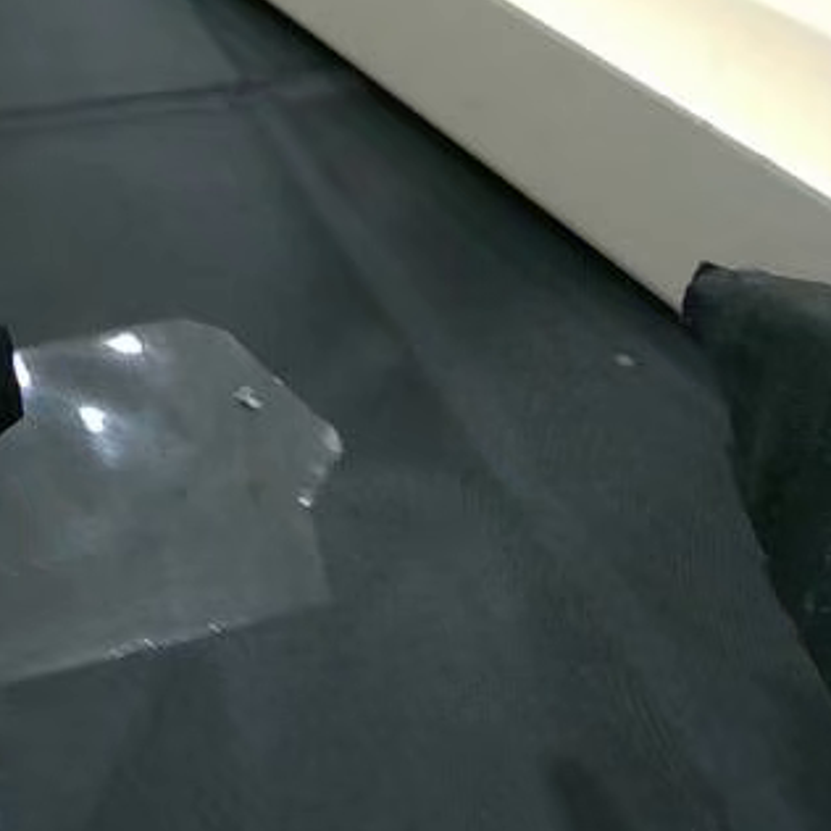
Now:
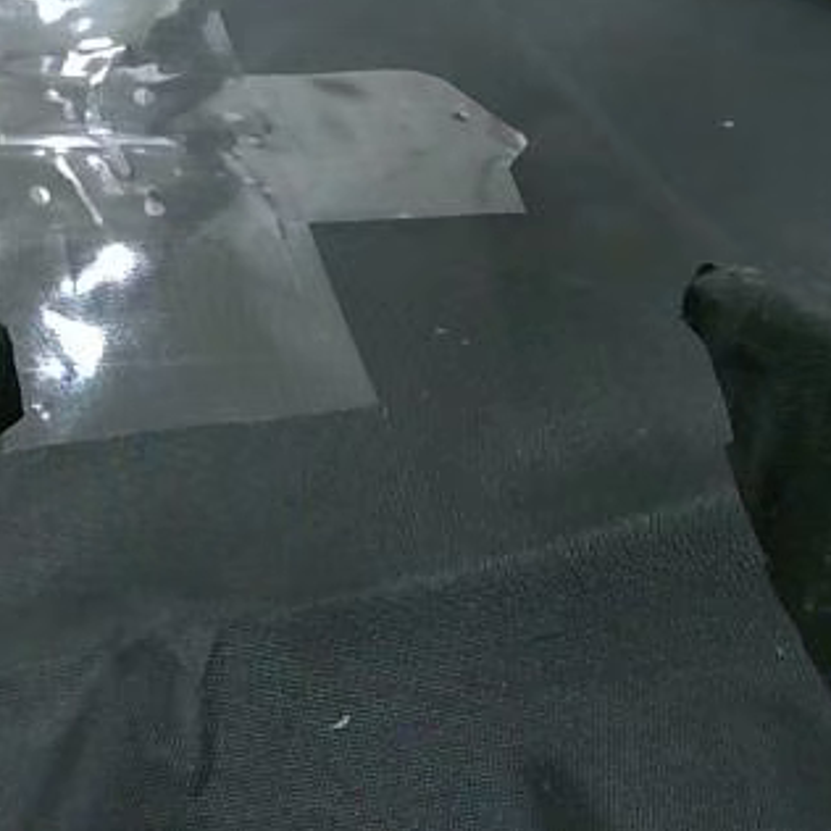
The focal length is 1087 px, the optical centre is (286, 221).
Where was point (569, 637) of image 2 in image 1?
out of view
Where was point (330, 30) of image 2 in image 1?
[74, 254]
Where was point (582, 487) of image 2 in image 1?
out of view
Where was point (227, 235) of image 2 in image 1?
out of view
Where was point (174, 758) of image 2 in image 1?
out of view
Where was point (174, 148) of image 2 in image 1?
out of view
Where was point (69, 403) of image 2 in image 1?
out of view
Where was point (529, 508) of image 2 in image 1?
out of view
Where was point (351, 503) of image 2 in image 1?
out of view
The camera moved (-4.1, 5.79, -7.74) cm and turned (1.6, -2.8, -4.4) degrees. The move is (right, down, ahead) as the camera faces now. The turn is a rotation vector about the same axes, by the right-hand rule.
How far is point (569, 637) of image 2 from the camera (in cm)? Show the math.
In image 1: out of view, so can't triangulate
Estimated depth ≈ 14.3 cm
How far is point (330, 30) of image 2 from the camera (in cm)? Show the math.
In image 1: (74, 254)
Lens distortion: small
Corrected for the turn = (74, 254) rotated by (-1.6, 2.8, 4.4) degrees = (125, 270)
Shift in y = 270 − 30 = 240 px
Pixels from centre = 270 − 221 = 49 px
Depth = (focal length × move down − pixels from centre × move ahead) / shift = (1087 × 5.79 − 49 × (-7.74)) / 240 = (6293.73 − (-379.26)) / 240 = 6672.99 / 240 = 27.8 cm
